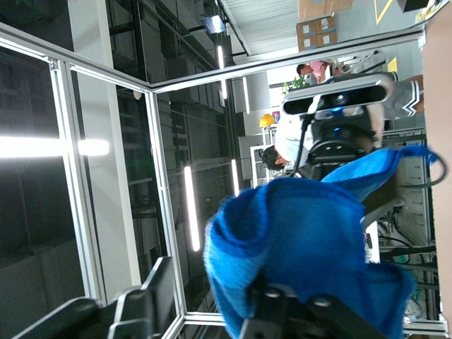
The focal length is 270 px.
Query: in gripper frame, up/down to the towel seen at (x=294, y=229)?
A: 3 centimeters down B: 3 centimeters up
Result: B
Query: Measure the sideways offset of the towel seen at (x=294, y=229) from the jaws.
A: 4 centimeters to the right B: 4 centimeters to the left
Result: A
